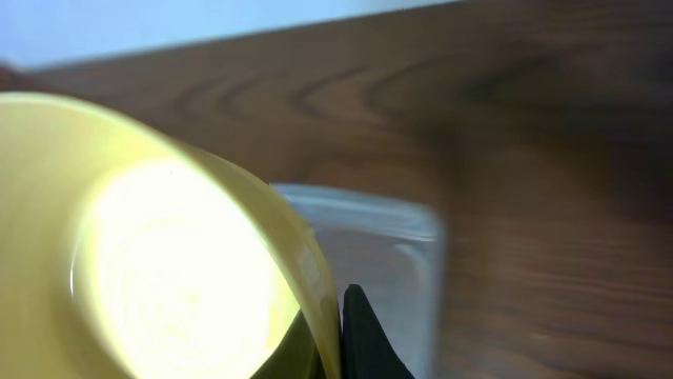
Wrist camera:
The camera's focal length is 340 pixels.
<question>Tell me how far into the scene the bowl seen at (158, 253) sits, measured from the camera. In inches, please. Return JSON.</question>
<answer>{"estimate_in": 4.6}</answer>
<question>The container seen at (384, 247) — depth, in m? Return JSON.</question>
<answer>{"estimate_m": 0.316}</answer>
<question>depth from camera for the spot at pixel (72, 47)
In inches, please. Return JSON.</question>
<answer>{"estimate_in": 23.1}</answer>
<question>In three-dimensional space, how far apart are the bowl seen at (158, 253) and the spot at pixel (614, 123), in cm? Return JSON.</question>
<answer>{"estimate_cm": 32.9}</answer>
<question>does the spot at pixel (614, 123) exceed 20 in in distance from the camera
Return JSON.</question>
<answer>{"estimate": false}</answer>
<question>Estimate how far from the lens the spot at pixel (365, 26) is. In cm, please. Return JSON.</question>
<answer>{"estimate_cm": 38.3}</answer>
